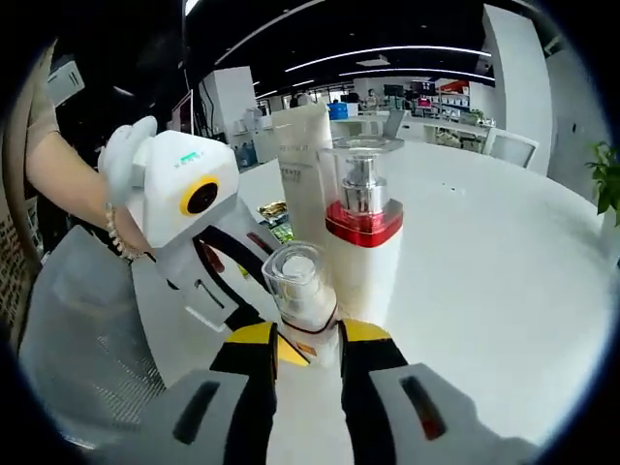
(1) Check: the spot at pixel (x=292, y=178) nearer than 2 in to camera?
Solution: No.
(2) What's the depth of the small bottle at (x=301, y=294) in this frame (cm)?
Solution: I'd say 9.1 cm.
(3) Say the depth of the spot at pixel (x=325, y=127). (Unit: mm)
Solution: Approximately 103 mm.
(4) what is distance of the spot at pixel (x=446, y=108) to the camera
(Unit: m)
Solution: It's roughly 3.336 m from the lens.
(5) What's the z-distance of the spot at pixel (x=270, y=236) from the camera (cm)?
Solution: It's about 16.2 cm away.
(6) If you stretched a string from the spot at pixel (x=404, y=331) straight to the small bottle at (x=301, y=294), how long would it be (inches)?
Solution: They're about 5.3 in apart.
